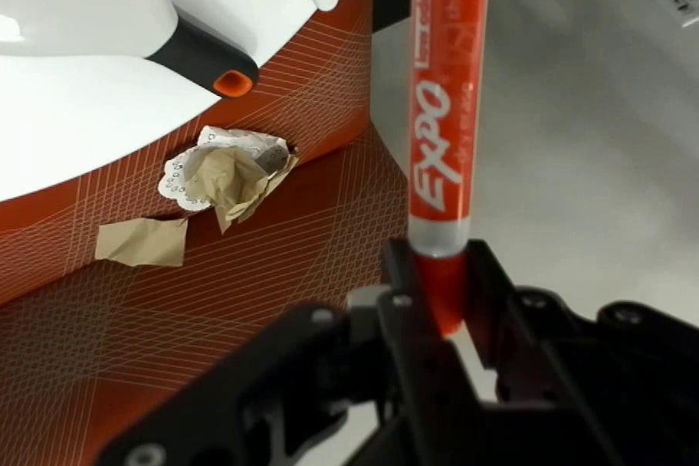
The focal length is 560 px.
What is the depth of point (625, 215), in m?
1.25
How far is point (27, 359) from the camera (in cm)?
107.0
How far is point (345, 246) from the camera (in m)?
1.11
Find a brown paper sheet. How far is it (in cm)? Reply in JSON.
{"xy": [140, 241], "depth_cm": 110.1}
